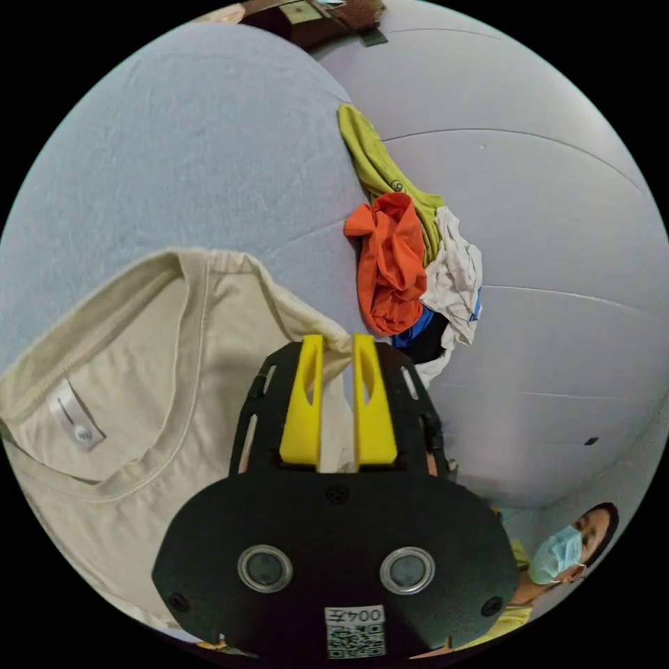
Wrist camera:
From where this photo was taken, how far away is the spot at x=173, y=339 (centimeters)?
Answer:
11.6 centimetres
which one closer to camera, the spot at x=478, y=293 or the spot at x=231, y=334?
Answer:
the spot at x=231, y=334
Length of the straight line joining the spot at x=286, y=263 and the spot at x=231, y=334 (centimeters)?
Answer:
10.3 centimetres
Along the camera's viewing axis, how much farther is the spot at x=452, y=366 than the spot at x=286, y=263 (centimeters)?
Answer:
77.7 centimetres
